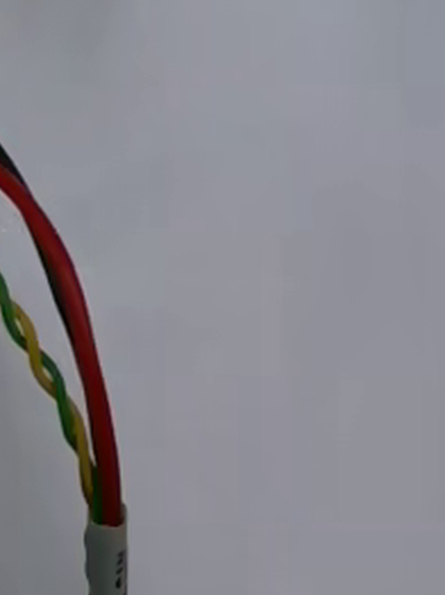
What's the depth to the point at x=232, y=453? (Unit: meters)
Measured from the camera, the point at x=232, y=453 is 0.190 meters away.
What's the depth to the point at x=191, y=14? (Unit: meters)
Measured from the camera, the point at x=191, y=14 is 0.169 meters away.
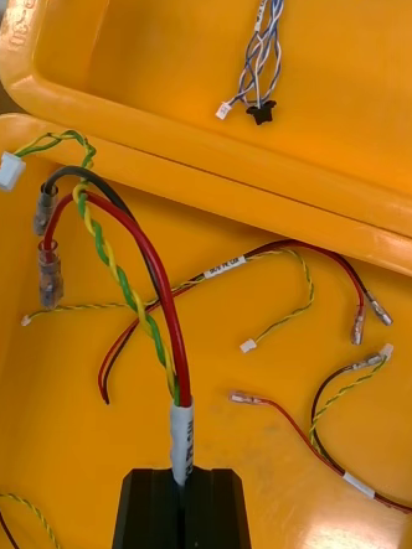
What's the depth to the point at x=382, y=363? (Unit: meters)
Measured from the camera, the point at x=382, y=363 is 0.280 meters away.
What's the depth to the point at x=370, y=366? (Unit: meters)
Measured from the camera, the point at x=370, y=366 is 0.281 meters away.
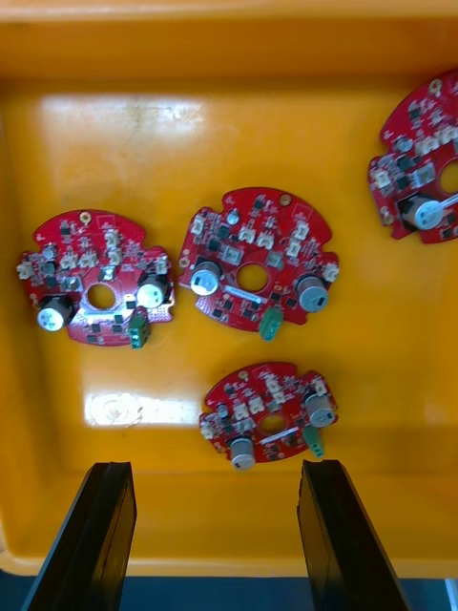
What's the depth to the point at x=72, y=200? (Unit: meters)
Measured from the camera, the point at x=72, y=200 is 0.218 meters away.
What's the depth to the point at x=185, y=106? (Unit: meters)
Measured from the camera, the point at x=185, y=106 is 0.203 meters away.
